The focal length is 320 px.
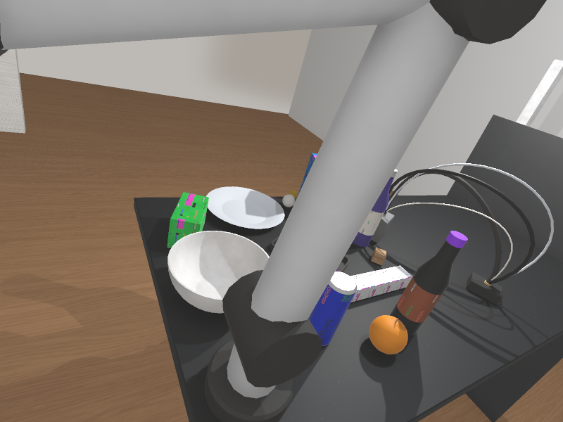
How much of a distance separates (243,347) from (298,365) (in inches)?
3.01

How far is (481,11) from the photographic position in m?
0.219

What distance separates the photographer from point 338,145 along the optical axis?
287 millimetres

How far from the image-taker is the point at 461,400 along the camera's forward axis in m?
1.488

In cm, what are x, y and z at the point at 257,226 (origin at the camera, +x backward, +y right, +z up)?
(-82.7, -6.2, -4.1)

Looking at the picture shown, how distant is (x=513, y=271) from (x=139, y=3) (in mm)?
927

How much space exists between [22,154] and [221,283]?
8.135 ft

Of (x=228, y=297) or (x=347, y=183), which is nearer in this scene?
(x=347, y=183)

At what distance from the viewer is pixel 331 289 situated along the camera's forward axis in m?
0.514

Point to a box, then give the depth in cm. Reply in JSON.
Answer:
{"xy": [187, 217], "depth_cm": 67.2}

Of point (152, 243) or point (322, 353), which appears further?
point (152, 243)

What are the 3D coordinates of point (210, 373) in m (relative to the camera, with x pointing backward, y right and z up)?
(-0.438, -0.096, -0.222)

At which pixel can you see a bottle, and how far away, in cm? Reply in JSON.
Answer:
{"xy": [428, 284], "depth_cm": 59.5}

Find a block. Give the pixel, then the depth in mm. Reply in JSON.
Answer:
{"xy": [378, 256], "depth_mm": 847}

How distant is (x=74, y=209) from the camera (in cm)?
193.7

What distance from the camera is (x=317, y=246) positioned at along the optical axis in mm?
318

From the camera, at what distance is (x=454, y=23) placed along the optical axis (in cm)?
23.0

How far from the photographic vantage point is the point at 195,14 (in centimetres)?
20.6

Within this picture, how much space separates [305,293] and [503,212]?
1.378 m

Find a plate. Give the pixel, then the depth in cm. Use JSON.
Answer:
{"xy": [245, 207], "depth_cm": 91.9}
